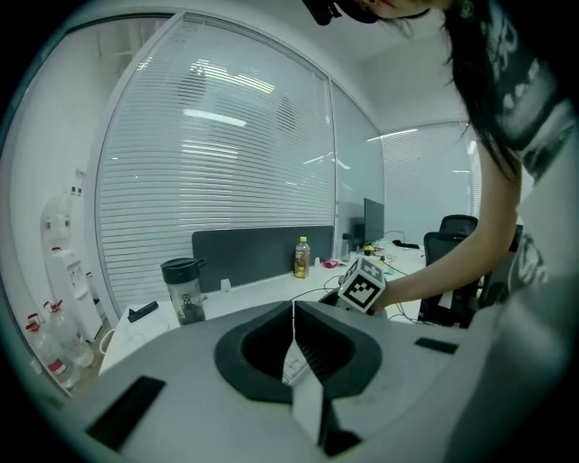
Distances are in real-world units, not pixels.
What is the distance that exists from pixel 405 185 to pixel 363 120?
100.9 cm

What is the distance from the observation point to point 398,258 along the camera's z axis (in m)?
0.93

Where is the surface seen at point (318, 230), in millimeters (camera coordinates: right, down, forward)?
(172, -7, 818)

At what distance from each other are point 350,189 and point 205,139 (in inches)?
42.15

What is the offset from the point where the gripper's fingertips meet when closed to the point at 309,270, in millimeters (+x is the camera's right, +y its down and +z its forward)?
(102, 173, 648)

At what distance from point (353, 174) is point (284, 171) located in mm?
749

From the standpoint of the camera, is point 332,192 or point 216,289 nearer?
point 216,289

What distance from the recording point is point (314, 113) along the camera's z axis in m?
0.78

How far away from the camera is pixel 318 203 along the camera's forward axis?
2.820 feet

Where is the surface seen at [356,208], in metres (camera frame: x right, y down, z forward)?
(0.611, -0.212, 1.178)

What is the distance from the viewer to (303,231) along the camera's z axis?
0.74m

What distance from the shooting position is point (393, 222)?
1634 millimetres

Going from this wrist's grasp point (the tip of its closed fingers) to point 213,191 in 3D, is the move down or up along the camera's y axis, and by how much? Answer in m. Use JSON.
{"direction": "up", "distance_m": 0.213}

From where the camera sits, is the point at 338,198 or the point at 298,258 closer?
the point at 298,258

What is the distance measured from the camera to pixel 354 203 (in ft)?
3.73

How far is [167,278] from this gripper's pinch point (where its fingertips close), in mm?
332

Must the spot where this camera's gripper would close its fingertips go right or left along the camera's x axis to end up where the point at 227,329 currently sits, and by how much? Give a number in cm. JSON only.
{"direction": "left", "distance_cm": 3.9}

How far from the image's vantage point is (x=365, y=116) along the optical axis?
4.323 feet

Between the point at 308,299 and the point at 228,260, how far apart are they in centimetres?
34.6

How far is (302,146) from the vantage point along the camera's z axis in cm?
74.0

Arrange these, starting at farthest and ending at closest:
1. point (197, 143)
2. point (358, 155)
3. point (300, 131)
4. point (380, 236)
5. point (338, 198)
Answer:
point (380, 236), point (358, 155), point (338, 198), point (300, 131), point (197, 143)

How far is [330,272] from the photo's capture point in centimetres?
73.5

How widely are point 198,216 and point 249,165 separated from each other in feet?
1.02

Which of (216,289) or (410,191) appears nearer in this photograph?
(216,289)

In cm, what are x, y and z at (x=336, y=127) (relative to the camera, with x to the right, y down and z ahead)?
(36.8, -83.9, 91.9)

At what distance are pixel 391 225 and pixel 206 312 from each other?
215.7cm

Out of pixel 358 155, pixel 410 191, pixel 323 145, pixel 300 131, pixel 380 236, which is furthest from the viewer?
pixel 410 191
